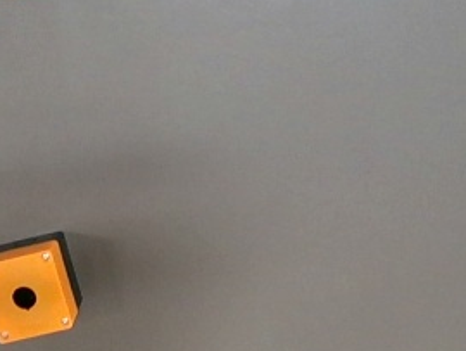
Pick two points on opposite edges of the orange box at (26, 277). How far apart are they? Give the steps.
Physical size ≈ 8.9 cm
Edge pixels: (17, 243), (42, 334)
Size in the image = √((42 − 17)² + (334 − 243)²) = 94 px
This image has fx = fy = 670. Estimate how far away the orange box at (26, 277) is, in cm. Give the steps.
Distance = focal length × physical size / size in the image = 670 × 8.9 / 94 = 63.4 cm
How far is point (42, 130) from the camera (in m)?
0.649
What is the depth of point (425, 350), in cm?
69.2
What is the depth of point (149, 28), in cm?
63.2
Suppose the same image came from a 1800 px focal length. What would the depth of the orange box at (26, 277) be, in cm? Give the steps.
Distance = focal length × physical size / size in the image = 1800 × 8.9 / 94 = 170.4 cm
